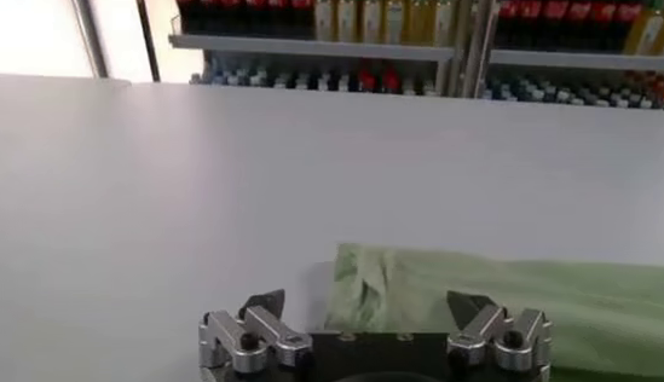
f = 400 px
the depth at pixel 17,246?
30.0 centimeters

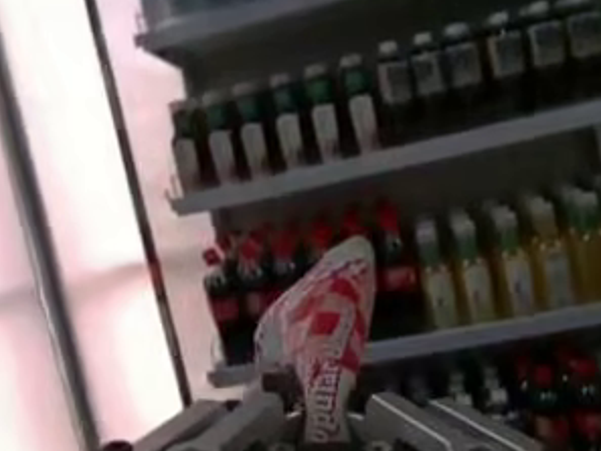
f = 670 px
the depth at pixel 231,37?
143.3 centimeters

